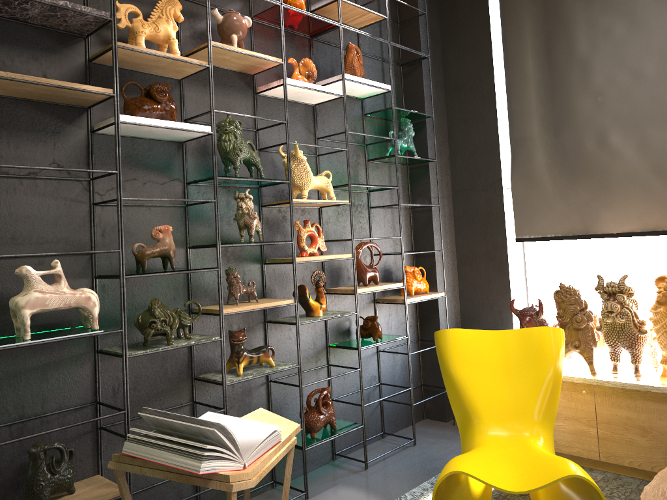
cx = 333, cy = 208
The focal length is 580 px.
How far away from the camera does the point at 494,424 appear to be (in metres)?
2.79

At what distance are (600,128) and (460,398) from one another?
2069mm

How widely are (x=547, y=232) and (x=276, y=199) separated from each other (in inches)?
76.9

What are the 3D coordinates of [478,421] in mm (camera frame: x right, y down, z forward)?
(707, 1040, 2809)

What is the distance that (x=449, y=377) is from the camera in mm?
2924

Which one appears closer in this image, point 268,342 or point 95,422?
point 95,422

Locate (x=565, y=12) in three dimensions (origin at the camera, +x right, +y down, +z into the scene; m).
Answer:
(1.59, -1.34, 3.95)

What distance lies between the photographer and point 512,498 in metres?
2.96

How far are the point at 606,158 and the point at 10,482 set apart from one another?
3689 millimetres

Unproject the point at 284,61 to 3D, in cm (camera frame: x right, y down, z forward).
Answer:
(-28, -83, 325)

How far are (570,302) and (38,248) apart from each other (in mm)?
2763

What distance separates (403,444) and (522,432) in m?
1.19

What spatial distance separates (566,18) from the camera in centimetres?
395

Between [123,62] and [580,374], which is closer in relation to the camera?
[123,62]

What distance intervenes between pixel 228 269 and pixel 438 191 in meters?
1.88

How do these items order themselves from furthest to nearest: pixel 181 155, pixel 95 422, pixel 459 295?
pixel 459 295
pixel 181 155
pixel 95 422

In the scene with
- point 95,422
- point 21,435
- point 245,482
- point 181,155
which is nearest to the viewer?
point 245,482

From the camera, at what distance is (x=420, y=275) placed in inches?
163

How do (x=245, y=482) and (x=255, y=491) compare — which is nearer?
(x=245, y=482)

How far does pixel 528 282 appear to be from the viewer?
444 centimetres

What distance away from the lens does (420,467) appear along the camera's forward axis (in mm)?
3459

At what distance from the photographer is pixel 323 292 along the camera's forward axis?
3.45m

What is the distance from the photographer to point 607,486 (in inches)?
119
